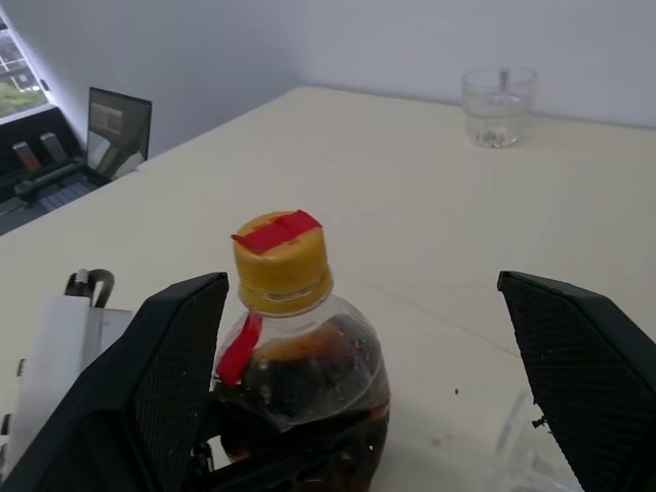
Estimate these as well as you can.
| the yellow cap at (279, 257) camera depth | 11.1 centimetres. |
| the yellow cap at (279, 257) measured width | 2.7 centimetres. |
